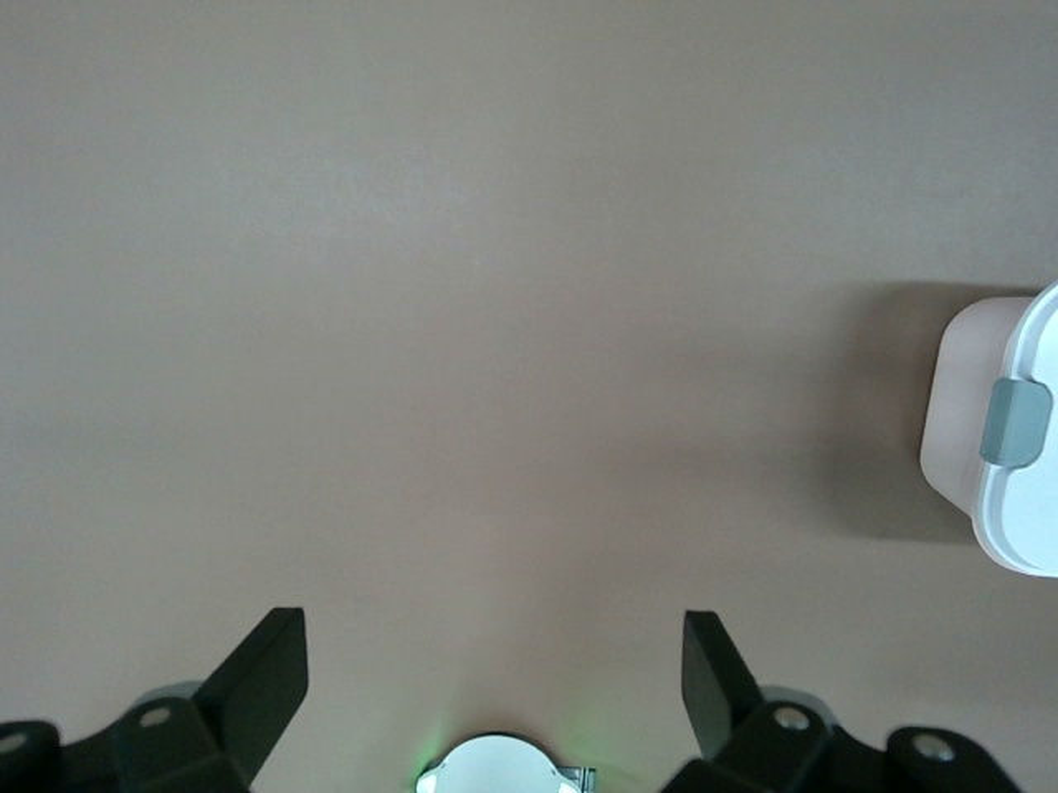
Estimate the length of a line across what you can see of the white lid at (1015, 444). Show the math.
Physical span ≈ 19.1 cm
Edge pixels: (1015, 327), (1015, 569)
Span in the image = 569 − 327 = 242 px
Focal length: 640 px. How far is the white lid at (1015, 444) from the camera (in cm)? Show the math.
Distance from the camera = focal length × physical span ÷ span in the image = 640 × 19.1 ÷ 242 = 50.5 cm
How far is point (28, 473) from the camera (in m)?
0.684
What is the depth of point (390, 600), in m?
0.700
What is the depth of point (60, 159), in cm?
61.1
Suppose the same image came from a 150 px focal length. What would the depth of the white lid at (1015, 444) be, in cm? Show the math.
Distance from the camera = focal length × physical span ÷ span in the image = 150 × 19.1 ÷ 242 = 11.8 cm
